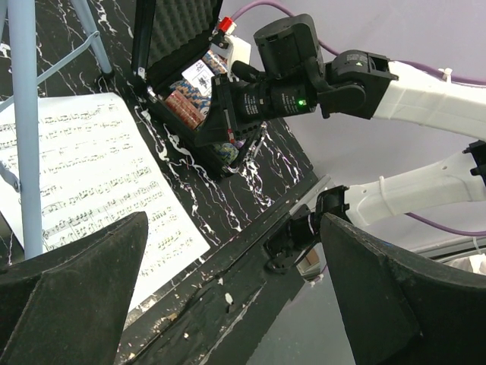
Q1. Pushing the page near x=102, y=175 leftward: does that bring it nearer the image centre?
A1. No

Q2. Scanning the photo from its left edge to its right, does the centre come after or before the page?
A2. After

